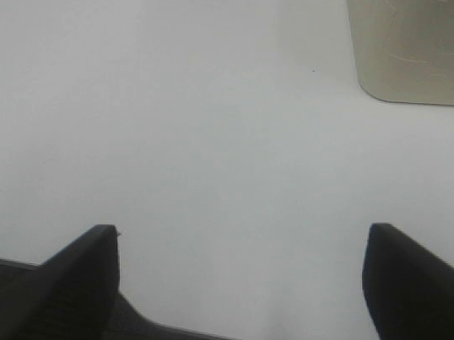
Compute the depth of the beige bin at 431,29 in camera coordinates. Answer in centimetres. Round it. 33 centimeters
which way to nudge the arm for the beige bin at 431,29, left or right Right
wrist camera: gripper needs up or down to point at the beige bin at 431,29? Up
